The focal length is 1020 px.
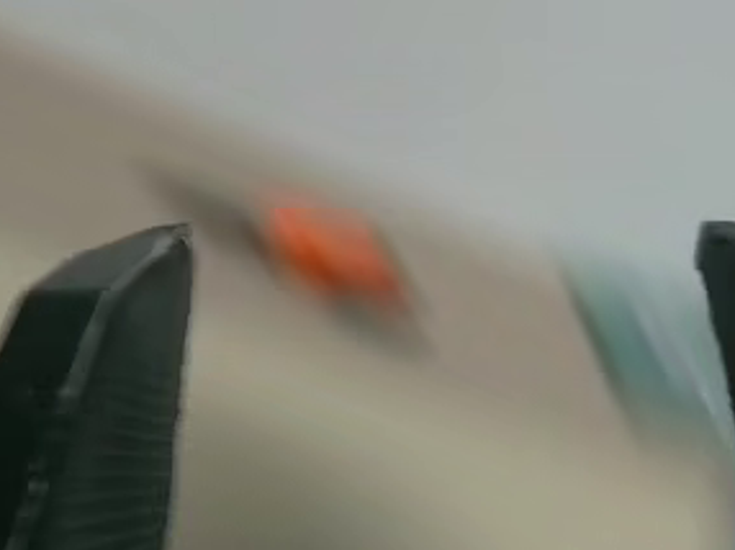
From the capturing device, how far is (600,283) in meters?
0.741

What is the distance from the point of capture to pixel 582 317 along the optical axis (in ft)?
2.358

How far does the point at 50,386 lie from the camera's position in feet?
0.226

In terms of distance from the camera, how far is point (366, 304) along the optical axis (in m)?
0.564

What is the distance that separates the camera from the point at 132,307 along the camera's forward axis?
81 mm

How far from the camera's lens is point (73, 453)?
6.7 centimetres

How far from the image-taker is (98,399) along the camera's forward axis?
0.237ft

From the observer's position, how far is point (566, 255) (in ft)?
2.378

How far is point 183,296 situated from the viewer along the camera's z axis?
10.0cm
